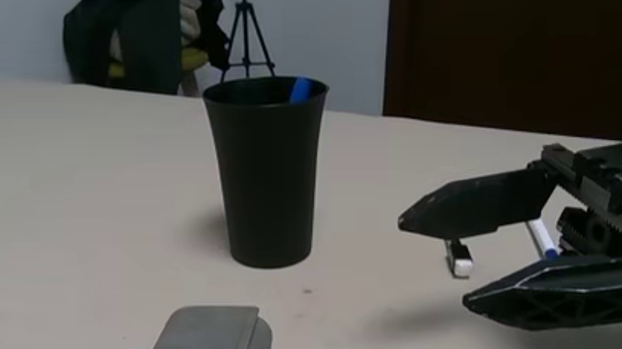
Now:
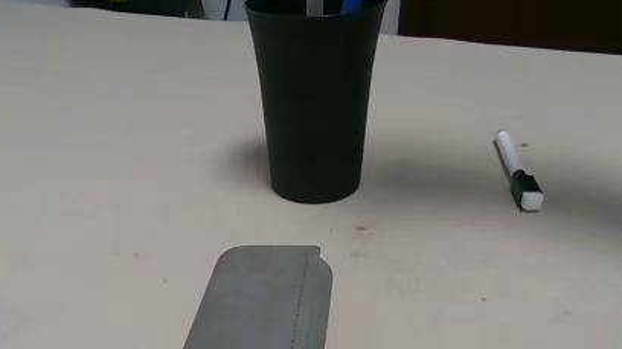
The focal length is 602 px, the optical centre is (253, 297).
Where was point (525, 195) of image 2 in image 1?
[457, 263]
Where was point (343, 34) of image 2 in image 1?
[286, 122]
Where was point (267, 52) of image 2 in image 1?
[221, 136]
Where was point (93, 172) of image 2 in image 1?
[70, 238]
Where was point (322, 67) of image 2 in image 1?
[268, 150]
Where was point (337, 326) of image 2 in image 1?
out of view
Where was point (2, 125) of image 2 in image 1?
out of view
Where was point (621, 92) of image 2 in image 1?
hidden
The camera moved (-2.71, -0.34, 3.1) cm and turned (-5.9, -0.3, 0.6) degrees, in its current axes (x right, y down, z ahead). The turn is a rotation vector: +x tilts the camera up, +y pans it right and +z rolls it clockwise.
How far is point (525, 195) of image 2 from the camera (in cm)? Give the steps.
In image 1: (457, 263)
Lens distortion: small
Without the rotation = (457, 263) rotated by (5.9, 0.3, -0.6) degrees = (462, 198)
Parallax in x = 462 - 525 = -63 px
Pixels from centre = 462 - 253 = 209 px
Depth = (focal length · move right - pixels from centre · move ahead) / parallax = (602 · (-2.71) - 209 · 3.1) / (-63) = (-1631.42 - 647.9) / (-63) = -2279.32 / (-63) = 36.2 cm
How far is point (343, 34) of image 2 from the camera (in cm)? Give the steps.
In image 1: (286, 122)
Lens distortion: small
Without the rotation = (286, 122) rotated by (5.9, 0.3, -0.6) degrees = (288, 52)
Parallax in x = 288 - 343 = -55 px
Pixels from centre = 288 - 253 = 35 px
Depth = (focal length · move right - pixels from centre · move ahead) / parallax = (602 · (-2.71) - 35 · 3.1) / (-55) = (-1631.42 - 108.5) / (-55) = -1739.92 / (-55) = 31.6 cm
